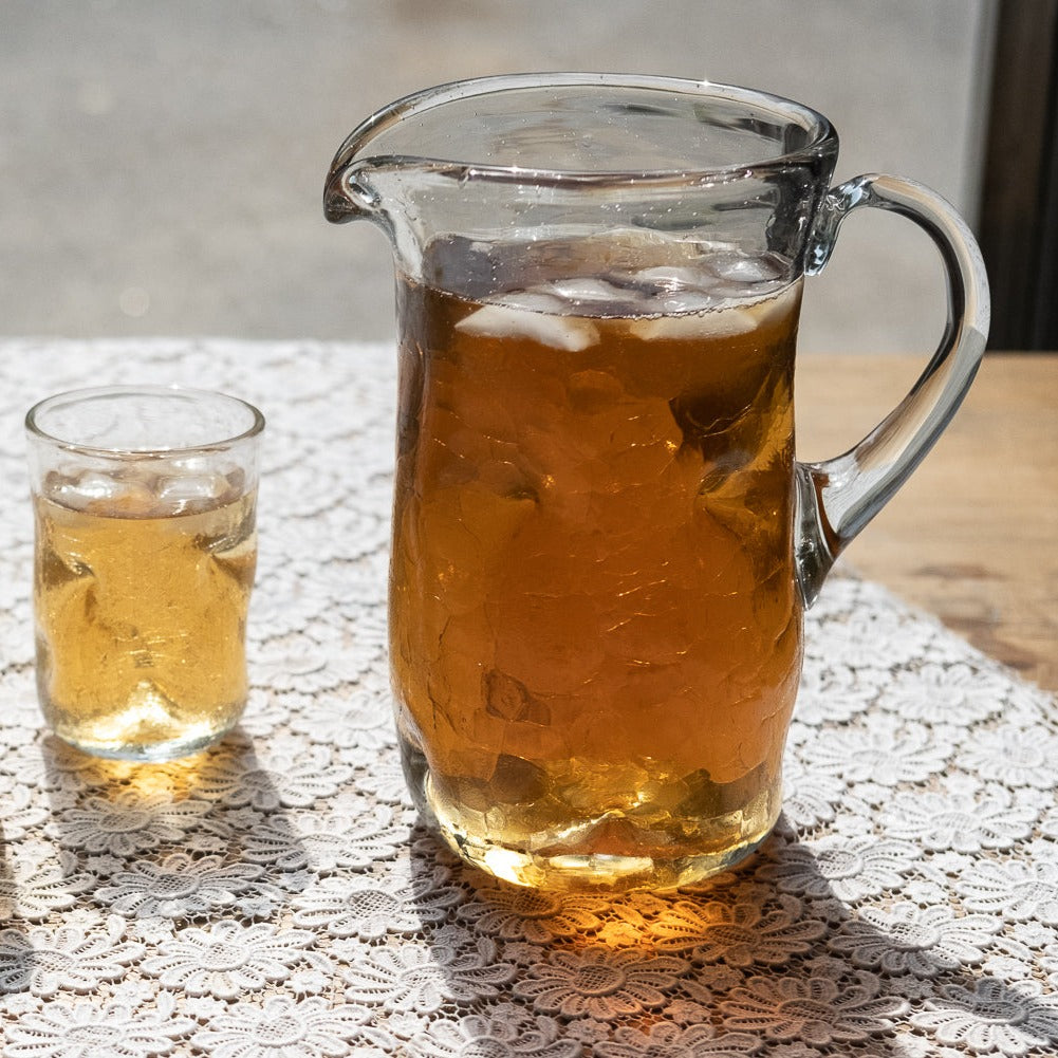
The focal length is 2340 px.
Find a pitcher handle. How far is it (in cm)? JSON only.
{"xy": [926, 402], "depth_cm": 67.4}
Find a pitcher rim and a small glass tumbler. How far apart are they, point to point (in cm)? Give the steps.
Pitcher rim: pixel (586, 79), depth ~ 69.9 cm
Small glass tumbler: pixel (143, 564), depth ~ 72.0 cm
Offset in the image plane ~ 19.9 cm
Depth offset = 72.0 - 69.9 = 2.1 cm
Distance = sqrt(offset in the image plane**2 + depth offset**2) = sqrt(19.9**2 + 2.1**2) = 20.0 cm
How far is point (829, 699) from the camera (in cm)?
79.2
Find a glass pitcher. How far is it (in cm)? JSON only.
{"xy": [617, 455], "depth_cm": 62.1}
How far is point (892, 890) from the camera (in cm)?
68.4
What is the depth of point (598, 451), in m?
0.621
